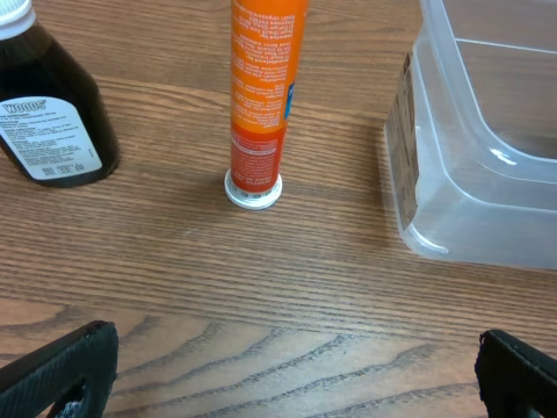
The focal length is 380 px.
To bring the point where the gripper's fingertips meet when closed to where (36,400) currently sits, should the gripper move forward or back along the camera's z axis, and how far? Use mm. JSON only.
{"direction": "back", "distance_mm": 25}

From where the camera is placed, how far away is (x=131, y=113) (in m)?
0.252

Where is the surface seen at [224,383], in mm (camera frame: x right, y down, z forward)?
(-24, 80, 172)

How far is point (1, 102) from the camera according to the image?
0.162 metres

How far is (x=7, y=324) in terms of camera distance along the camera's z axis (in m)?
0.177

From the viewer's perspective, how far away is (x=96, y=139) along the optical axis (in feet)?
0.644

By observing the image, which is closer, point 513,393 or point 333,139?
point 513,393

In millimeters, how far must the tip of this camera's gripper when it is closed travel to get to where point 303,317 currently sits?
99

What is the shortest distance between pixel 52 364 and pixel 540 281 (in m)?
0.246

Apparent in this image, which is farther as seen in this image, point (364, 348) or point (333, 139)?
point (333, 139)

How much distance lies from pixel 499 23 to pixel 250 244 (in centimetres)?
20.0

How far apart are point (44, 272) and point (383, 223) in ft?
0.606

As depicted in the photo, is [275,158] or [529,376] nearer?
[529,376]

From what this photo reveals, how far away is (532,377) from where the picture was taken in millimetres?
71

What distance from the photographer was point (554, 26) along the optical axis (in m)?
0.220

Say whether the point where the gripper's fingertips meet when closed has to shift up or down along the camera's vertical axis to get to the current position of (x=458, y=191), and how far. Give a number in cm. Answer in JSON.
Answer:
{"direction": "up", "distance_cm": 4.2}

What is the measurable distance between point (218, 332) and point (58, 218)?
0.351ft

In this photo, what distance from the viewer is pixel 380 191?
24.0cm

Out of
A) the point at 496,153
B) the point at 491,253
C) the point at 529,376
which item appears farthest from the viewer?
the point at 491,253

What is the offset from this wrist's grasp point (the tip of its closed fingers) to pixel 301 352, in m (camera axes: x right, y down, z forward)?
(0.007, 0.036, 0.088)

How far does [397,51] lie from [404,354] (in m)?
0.253

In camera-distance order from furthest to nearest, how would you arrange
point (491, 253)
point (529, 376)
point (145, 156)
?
point (145, 156)
point (491, 253)
point (529, 376)

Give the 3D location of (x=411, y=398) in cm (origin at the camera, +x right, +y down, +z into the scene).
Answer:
(6.4, 9.1, 17.6)

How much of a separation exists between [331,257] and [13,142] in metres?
0.167

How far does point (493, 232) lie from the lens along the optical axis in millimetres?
193

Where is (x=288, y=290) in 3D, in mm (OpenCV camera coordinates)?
(5, 43, 199)

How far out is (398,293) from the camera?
20.4 cm
